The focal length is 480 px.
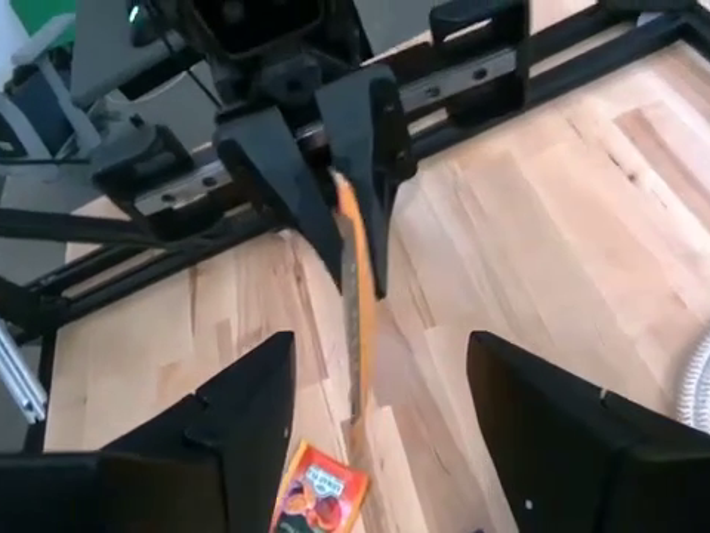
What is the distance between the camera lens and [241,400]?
0.231ft

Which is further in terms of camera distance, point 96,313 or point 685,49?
point 96,313

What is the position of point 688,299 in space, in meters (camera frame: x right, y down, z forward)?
(0.234, 0.023, 0.338)

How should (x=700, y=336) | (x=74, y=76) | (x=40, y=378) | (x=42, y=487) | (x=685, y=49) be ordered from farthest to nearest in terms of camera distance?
(x=74, y=76) > (x=40, y=378) > (x=685, y=49) > (x=700, y=336) > (x=42, y=487)

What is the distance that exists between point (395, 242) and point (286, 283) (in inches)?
4.53

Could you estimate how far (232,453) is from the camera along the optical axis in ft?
0.202

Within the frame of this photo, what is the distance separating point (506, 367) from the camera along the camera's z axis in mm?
85

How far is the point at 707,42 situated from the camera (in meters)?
0.421

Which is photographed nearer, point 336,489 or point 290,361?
point 290,361

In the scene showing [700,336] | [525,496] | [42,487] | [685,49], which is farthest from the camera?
[685,49]

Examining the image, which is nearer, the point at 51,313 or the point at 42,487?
the point at 42,487

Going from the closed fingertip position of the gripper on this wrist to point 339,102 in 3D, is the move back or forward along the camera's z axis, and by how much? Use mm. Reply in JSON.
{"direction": "forward", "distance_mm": 63}

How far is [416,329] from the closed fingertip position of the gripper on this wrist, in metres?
0.295

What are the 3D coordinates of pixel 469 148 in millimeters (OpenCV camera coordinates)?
(112, -115, 472)

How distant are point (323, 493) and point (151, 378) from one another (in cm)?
22.2

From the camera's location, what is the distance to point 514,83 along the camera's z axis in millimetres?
204

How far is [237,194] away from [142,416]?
333mm

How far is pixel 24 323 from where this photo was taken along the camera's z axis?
1.733ft

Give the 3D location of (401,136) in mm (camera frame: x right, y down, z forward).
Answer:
(18, -51, 190)

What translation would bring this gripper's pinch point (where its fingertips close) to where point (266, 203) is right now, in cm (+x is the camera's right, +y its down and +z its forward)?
(-4.4, -4.5, 8.7)

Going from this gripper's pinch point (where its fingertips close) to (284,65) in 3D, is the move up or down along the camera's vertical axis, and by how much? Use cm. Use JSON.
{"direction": "up", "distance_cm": 9.8}

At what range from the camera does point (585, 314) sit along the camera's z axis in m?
0.358

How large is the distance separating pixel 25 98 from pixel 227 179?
192.5 centimetres

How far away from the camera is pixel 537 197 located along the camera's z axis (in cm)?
41.9

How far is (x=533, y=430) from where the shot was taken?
0.254 ft

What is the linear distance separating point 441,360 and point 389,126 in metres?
0.240

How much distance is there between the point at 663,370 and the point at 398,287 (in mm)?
203
